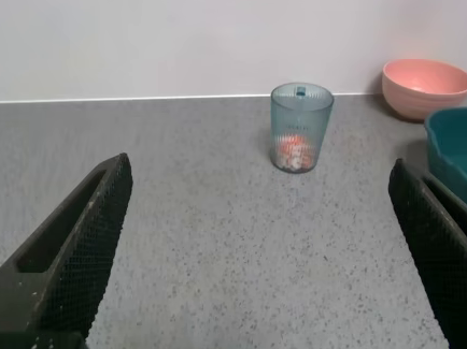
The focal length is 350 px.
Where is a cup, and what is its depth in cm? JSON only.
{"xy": [301, 127], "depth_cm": 45.4}
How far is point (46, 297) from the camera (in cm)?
6.8
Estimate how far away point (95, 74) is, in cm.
66.9
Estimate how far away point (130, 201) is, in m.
0.474
